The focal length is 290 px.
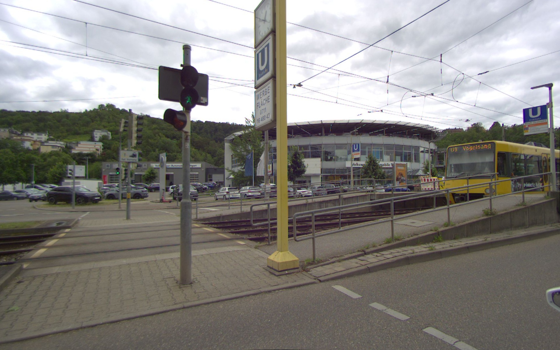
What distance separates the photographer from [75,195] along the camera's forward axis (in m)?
24.2

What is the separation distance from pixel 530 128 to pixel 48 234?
17.5 metres

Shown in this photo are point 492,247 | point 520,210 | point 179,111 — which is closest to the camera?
point 179,111

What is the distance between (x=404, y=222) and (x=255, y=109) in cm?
499

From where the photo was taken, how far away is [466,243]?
6.42 metres

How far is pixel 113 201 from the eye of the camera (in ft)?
85.2

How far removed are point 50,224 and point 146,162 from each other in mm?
70612

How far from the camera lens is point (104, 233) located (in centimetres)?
879

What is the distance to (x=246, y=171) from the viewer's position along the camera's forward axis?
47453 millimetres

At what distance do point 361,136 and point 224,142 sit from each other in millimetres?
39419

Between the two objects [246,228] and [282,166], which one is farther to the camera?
[246,228]

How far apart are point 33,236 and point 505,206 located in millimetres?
14800

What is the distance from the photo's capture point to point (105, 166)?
74.3 m

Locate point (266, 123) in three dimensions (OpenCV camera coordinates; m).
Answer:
(-0.28, -0.91, 5.08)

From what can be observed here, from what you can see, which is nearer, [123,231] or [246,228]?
[123,231]

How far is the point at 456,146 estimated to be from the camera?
49.6 feet

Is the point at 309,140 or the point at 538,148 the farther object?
the point at 309,140

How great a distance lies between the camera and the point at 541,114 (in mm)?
10803

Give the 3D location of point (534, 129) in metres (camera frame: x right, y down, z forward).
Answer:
(9.62, -1.74, 10.95)

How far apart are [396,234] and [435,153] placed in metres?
68.8

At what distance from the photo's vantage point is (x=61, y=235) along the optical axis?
847 cm

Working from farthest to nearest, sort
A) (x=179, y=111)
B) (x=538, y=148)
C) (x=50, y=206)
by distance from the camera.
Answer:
(x=50, y=206) > (x=538, y=148) > (x=179, y=111)

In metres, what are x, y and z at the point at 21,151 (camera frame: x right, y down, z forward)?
(-55.45, -5.19, 61.07)
